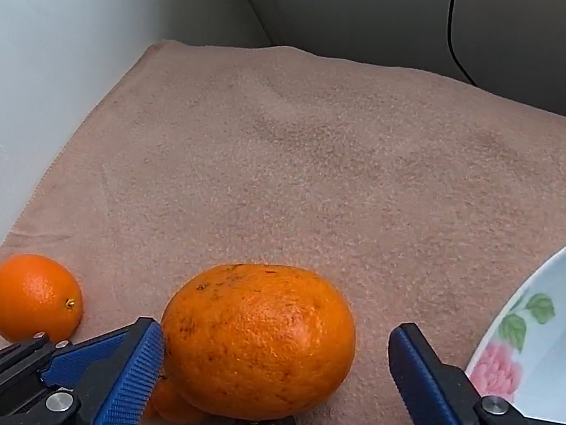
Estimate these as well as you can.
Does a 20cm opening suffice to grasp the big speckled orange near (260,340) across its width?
Yes.
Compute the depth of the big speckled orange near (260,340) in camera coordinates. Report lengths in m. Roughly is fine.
0.11m.
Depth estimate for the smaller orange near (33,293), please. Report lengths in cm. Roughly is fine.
20cm.
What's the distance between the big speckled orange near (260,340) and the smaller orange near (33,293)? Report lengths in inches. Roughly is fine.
7in.
